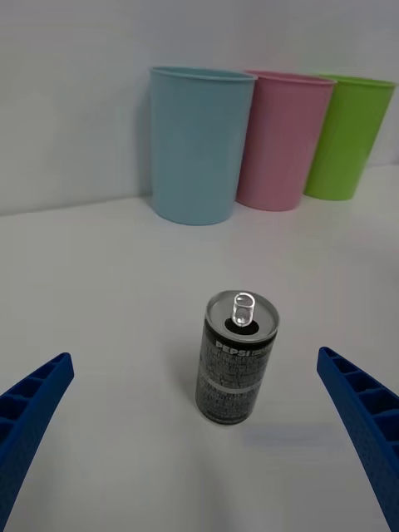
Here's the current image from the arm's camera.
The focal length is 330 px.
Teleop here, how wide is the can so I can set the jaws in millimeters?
48 mm
